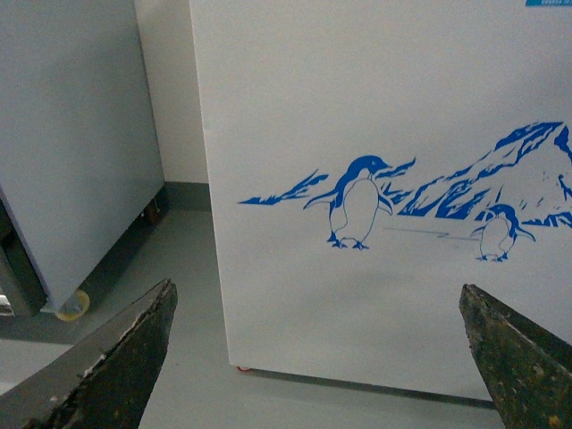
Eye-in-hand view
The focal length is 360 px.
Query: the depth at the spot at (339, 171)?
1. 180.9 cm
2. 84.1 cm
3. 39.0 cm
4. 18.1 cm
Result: 3
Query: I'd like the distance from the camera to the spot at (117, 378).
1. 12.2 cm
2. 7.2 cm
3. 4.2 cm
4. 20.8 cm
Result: 2
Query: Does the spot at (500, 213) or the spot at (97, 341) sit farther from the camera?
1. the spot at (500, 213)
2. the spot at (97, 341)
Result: 1
